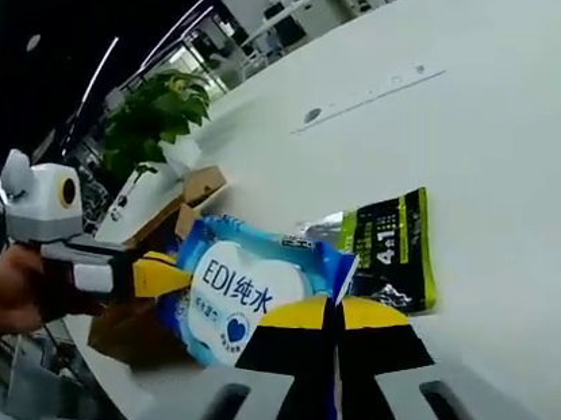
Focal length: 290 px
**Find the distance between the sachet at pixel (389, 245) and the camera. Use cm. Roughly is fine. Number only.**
24

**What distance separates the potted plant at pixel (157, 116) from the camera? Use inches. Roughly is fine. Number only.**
26

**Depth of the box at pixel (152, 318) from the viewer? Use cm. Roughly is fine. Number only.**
30

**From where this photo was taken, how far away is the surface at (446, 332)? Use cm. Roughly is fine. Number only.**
17

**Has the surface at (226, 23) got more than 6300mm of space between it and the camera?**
no

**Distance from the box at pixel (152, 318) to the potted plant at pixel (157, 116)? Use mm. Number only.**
534

